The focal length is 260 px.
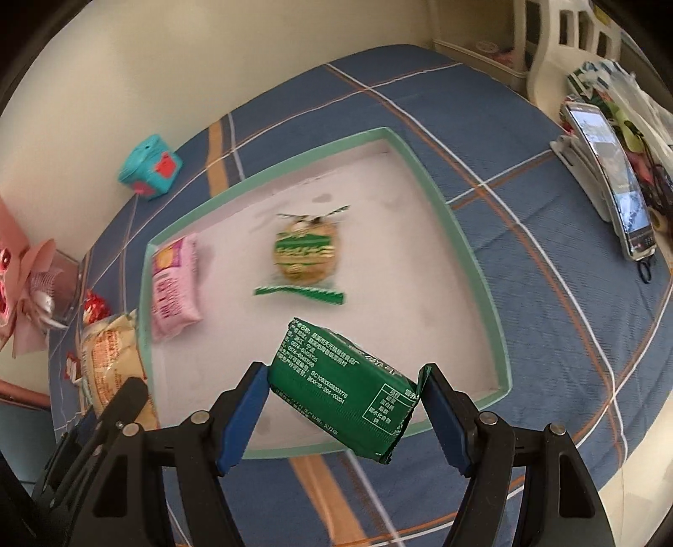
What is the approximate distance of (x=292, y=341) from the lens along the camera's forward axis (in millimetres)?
115

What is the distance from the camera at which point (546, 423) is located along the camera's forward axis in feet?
0.395

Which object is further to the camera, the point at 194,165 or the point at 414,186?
the point at 194,165

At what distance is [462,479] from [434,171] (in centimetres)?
24.6

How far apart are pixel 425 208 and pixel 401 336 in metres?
0.102

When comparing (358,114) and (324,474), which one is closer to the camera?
(324,474)

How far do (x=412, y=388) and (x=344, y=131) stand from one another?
0.871 ft

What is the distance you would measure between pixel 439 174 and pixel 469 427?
0.206m

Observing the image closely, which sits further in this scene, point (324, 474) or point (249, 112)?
point (249, 112)

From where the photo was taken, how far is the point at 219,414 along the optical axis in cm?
7.3

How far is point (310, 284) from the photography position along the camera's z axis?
19.0cm

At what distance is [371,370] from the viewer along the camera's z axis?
100 mm

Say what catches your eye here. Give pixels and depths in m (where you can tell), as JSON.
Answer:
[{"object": "green-and-gold wrapped cake", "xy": [304, 252], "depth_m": 0.182}, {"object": "pink packet", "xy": [174, 282], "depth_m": 0.197}, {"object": "phone", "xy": [618, 185]}, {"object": "dark green snack packet", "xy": [343, 391], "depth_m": 0.101}]

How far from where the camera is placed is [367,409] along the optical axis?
9.6cm

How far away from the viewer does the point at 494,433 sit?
0.061 metres

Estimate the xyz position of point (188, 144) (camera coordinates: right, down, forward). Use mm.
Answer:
(-283, -281, 357)

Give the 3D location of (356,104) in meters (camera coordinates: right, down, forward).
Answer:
(0.020, -0.240, 0.259)

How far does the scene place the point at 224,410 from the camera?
7.6cm
